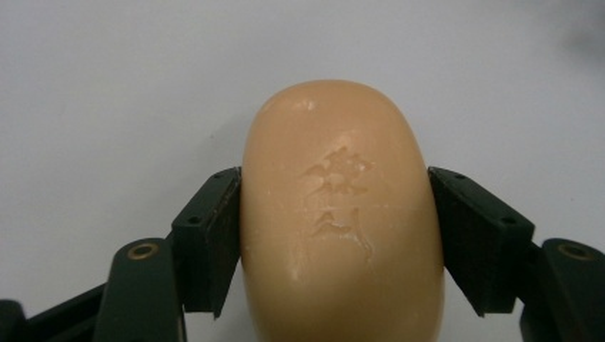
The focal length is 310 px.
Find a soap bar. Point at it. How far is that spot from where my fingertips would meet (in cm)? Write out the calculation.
Where the fingertips would meet: pixel (329, 191), depth ~ 11.4 cm
Soap bar: pixel (341, 242), depth ~ 7.4 cm
Forward = object depth - fingertip depth = 7.4 - 11.4 = -4.0 cm
Right of the fingertips ~ 0.0 cm
Down from the fingertips ~ 1.0 cm
Distance = sqrt(forward**2 + right**2 + down**2) = sqrt((-4.0)**2 + 0.0**2 + 1.0**2) = 4.1 cm
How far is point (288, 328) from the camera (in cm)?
7.1
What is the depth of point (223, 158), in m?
0.149
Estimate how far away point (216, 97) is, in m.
0.162
